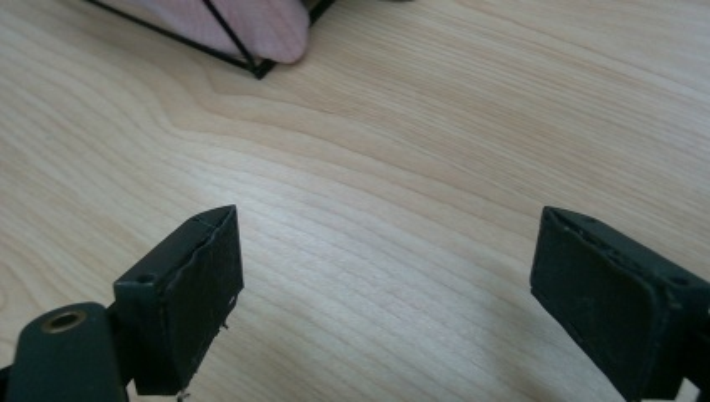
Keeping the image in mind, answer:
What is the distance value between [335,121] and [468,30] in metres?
0.079

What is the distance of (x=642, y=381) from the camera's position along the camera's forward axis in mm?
63

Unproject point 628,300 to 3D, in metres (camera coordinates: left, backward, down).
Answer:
(-0.049, -0.064, 0.018)

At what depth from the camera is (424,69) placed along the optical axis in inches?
6.46

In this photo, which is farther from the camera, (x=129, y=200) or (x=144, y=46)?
(x=144, y=46)

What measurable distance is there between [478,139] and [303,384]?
0.108 metres

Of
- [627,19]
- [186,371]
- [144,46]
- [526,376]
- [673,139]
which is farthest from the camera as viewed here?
[144,46]

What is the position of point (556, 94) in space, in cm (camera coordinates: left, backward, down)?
(-8.4, -15.0, -4.4)

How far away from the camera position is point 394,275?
123mm

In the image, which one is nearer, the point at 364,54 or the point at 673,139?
the point at 673,139

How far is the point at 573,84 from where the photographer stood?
151mm

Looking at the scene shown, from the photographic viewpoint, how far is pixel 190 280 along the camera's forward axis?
0.226 feet

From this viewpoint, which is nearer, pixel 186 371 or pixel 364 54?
pixel 186 371

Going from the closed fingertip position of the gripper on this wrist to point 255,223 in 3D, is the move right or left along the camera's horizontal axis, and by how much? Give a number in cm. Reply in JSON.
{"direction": "left", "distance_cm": 4.6}

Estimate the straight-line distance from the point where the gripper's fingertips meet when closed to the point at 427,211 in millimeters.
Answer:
27

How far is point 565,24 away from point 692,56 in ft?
0.167

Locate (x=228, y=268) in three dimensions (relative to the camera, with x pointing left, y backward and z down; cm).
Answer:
(3.0, -8.7, 1.6)

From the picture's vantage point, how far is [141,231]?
5.55 inches

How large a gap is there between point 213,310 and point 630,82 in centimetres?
17.6

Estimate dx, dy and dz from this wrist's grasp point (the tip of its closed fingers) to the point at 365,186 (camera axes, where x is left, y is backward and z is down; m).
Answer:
(0.004, -0.027, -0.012)

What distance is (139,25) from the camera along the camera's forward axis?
0.661 feet

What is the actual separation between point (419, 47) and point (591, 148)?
0.086 m

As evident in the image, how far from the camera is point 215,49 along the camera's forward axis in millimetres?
183

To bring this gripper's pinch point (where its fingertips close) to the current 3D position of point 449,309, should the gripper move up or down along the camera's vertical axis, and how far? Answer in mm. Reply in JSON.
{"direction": "down", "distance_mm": 28}

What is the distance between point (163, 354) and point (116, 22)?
0.712 feet

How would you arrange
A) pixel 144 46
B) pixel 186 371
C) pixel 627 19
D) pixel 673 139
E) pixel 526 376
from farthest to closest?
1. pixel 144 46
2. pixel 627 19
3. pixel 673 139
4. pixel 526 376
5. pixel 186 371

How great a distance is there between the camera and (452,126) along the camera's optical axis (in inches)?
5.83
